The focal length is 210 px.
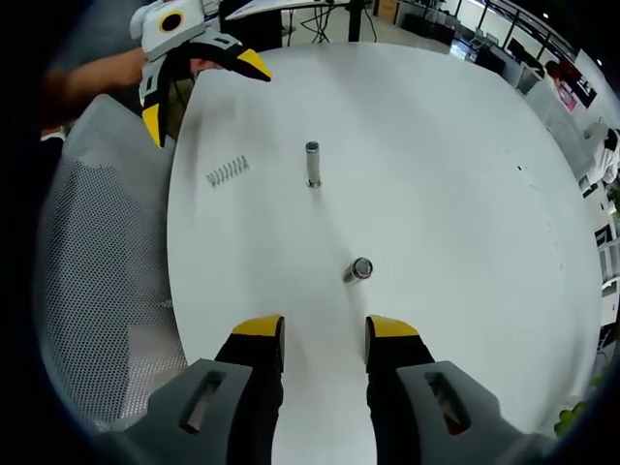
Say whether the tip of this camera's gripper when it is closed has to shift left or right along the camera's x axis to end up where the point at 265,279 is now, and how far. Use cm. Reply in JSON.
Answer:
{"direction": "left", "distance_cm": 5.3}

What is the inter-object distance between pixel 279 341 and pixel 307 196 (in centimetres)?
15.8

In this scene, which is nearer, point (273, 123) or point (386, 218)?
point (386, 218)

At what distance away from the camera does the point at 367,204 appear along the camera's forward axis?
21.2 cm

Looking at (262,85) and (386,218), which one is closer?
(386,218)

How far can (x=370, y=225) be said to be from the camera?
204 millimetres

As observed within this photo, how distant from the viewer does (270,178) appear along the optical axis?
0.224 m

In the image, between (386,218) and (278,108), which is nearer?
(386,218)

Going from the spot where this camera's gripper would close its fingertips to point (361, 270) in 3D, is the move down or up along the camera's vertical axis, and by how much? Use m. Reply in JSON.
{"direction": "up", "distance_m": 0.034}

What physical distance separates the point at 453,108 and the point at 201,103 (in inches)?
19.62

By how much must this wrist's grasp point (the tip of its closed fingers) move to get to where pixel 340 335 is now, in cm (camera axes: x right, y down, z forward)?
(1.6, 3.5, 4.1)

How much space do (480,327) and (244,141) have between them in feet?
1.245

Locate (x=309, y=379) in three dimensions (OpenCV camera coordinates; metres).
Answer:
(-0.008, 0.139, 0.151)

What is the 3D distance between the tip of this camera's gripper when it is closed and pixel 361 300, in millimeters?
64

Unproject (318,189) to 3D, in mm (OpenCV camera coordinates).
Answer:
(0, -42, 218)

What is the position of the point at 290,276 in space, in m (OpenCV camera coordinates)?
(-0.026, 0.045, 0.186)

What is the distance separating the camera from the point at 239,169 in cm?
23.1

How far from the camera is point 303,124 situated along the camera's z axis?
0.256 meters

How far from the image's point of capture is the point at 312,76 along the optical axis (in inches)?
12.23

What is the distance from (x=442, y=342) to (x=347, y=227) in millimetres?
161

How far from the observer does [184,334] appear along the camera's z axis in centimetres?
16.2

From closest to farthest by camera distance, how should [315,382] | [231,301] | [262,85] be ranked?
[315,382] → [231,301] → [262,85]

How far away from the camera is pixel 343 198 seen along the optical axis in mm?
214

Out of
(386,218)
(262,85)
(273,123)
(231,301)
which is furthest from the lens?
(262,85)

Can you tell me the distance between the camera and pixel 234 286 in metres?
0.183

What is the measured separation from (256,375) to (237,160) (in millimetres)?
239

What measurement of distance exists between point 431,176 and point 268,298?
0.236 metres
